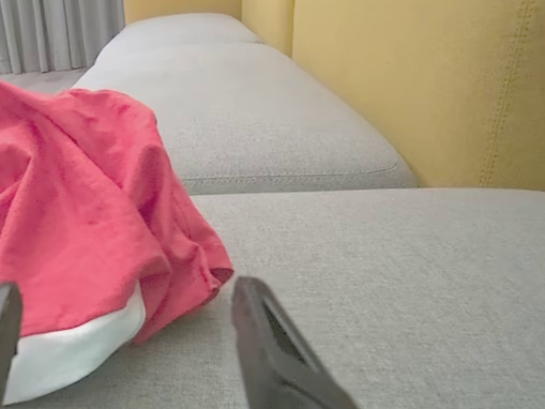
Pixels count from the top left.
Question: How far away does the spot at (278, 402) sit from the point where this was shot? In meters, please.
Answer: The distance from the camera to the spot at (278, 402) is 0.079 m.

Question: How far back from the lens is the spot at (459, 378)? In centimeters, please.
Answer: The distance from the camera to the spot at (459, 378) is 27.1 cm.

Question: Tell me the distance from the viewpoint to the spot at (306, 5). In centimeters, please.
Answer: The estimated depth of the spot at (306, 5) from the camera is 147.7 cm.

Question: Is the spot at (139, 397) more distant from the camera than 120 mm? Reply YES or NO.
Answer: YES

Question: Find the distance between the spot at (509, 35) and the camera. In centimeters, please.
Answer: The spot at (509, 35) lies at roughly 61.8 cm from the camera.

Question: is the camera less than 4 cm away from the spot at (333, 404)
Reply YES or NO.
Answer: NO

